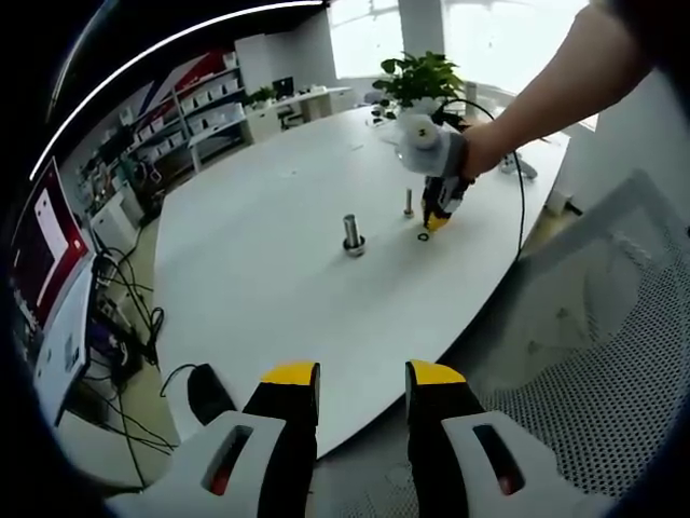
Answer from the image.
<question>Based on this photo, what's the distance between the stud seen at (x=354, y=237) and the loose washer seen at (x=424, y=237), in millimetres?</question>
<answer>124mm.</answer>
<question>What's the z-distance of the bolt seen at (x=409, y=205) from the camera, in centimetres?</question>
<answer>40.2cm.</answer>
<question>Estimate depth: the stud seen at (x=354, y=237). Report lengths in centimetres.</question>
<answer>34.5cm.</answer>
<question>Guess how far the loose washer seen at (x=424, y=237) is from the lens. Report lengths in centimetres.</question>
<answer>37.9cm.</answer>
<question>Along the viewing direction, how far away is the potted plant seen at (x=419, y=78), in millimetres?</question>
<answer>716mm.</answer>
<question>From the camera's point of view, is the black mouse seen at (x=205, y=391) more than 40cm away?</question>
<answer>No.</answer>
